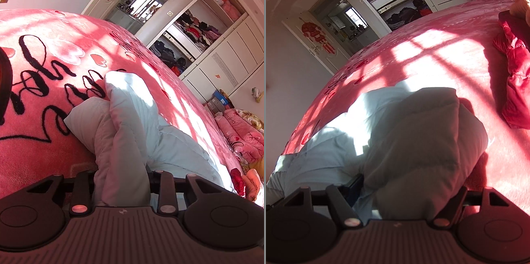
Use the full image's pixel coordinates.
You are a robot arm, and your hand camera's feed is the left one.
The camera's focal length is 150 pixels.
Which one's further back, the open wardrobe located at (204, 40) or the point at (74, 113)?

The open wardrobe located at (204, 40)

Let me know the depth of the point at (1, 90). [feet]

Approximately 0.4 ft

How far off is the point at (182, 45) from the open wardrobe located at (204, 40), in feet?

Approximately 1.2 ft

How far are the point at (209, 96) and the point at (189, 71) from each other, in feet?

Approximately 1.7 ft

